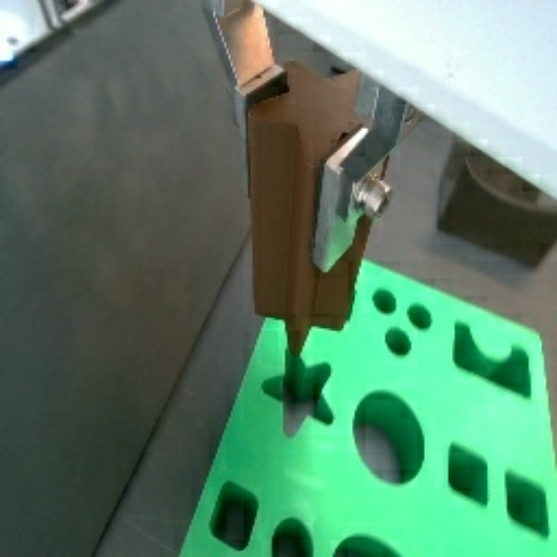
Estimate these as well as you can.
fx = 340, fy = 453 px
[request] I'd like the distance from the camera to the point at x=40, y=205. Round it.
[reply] About 24 cm
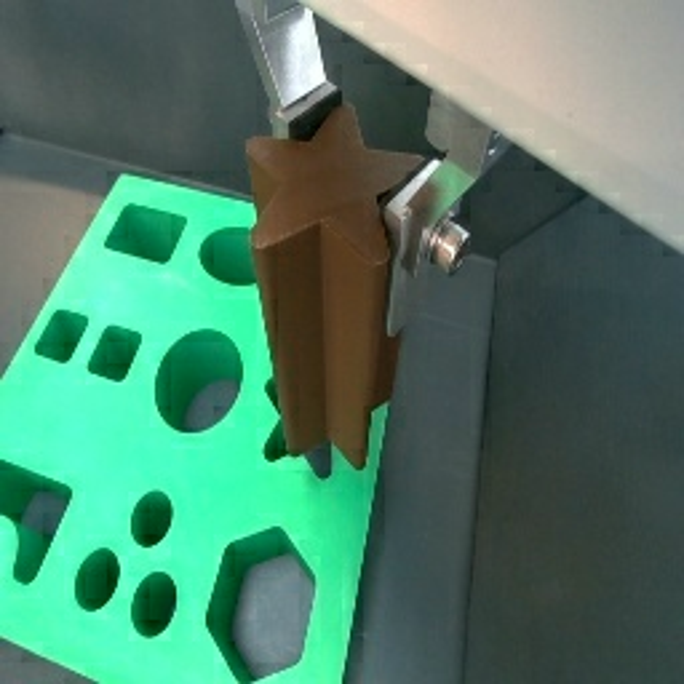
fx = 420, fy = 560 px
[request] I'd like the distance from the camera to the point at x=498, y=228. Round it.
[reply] About 33 cm
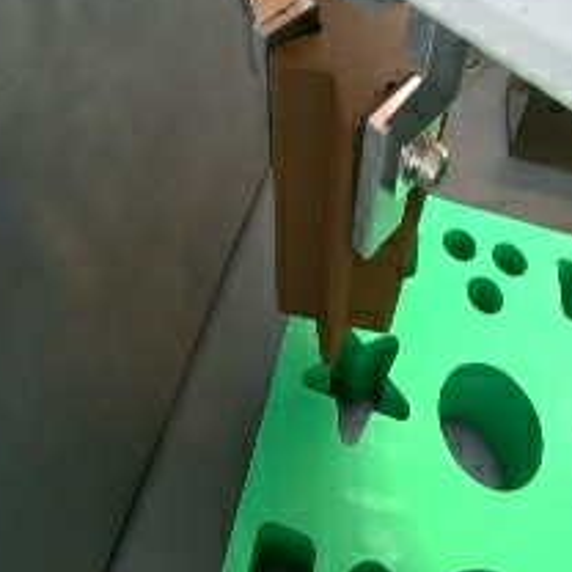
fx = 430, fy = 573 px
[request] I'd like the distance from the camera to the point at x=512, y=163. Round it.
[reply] About 39 cm
